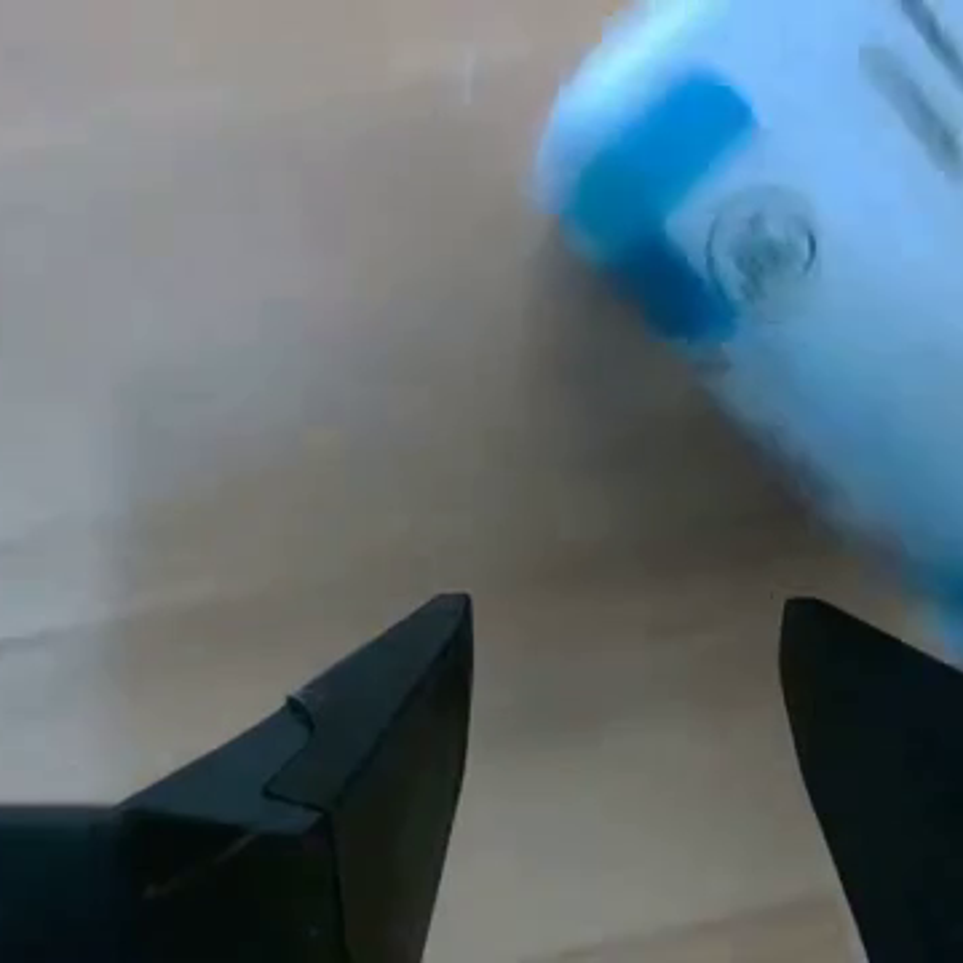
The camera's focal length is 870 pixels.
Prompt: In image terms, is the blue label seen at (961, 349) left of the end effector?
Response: Nope.

